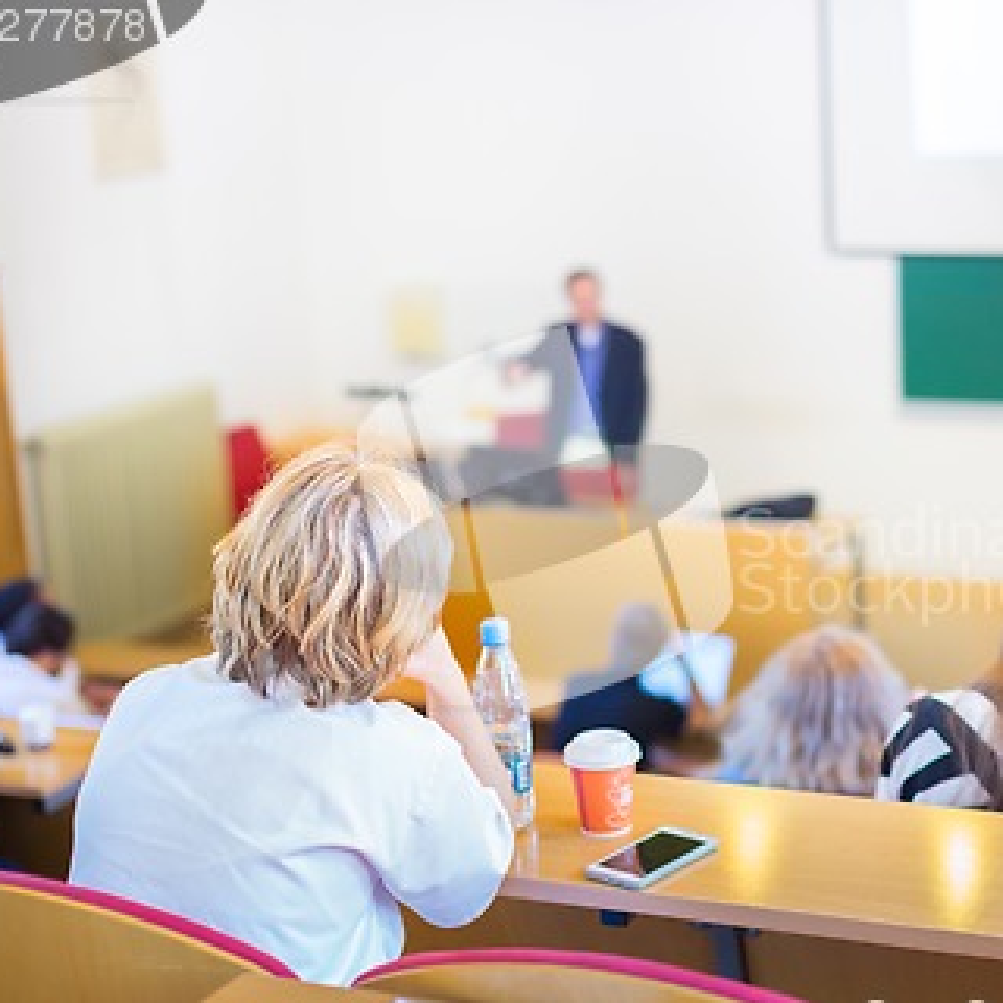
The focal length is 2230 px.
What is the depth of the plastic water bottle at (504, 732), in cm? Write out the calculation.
Edge pixels: (481, 621), (531, 822)
Actual size across the view ≈ 28.6 cm
Size in the image = √((531 − 481)² + (822 − 621)²) = 207 px
Depth = focal length × actual size / size in the image = 2230 × 28.6 / 207 = 308.1 cm
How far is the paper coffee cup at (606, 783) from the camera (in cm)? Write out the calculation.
Edge pixels: (602, 729), (602, 837)
Actual size across the view ≈ 14.4 cm
Size in the image = 837 − 729 = 108 px
Depth = focal length × actual size / size in the image = 2230 × 14.4 / 108 = 297.3 cm
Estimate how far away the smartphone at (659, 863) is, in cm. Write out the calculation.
Edge pixels: (585, 874), (717, 845)
Actual size across the view ≈ 17.3 cm
Size in the image = √((717 − 585)² + (874 − 845)²) = 135 px
Depth = focal length × actual size / size in the image = 2230 × 17.3 / 135 = 285.8 cm
